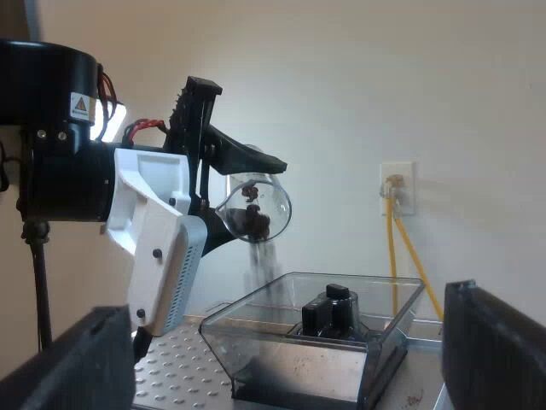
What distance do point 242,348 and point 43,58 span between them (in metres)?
0.225

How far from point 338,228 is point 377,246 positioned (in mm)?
101

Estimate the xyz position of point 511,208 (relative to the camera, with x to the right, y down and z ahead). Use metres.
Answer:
(0.479, -0.012, 1.090)

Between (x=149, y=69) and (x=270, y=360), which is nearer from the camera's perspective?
(x=270, y=360)

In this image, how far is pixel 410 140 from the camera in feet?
3.809

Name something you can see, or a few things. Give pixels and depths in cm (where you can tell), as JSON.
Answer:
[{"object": "measuring glass", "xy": [256, 209]}, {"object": "wall outlet", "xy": [397, 188], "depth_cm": 117.9}, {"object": "black knob", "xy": [331, 309], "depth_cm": 40.9}, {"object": "open bean hopper", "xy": [256, 333], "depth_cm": 35.2}]

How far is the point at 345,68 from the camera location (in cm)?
119.6

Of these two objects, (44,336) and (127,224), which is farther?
(44,336)

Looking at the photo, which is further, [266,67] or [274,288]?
[266,67]

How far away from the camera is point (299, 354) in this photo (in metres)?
0.340

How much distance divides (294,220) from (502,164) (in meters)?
0.476

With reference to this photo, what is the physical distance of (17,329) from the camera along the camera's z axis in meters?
1.680

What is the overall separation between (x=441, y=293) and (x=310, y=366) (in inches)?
35.15

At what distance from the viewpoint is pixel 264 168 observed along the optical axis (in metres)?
0.415

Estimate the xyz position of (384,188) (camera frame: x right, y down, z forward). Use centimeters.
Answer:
(23.4, -5.9, 117.5)

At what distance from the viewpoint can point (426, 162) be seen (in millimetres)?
1152

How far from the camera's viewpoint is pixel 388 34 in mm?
1153

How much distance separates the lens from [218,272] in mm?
1369
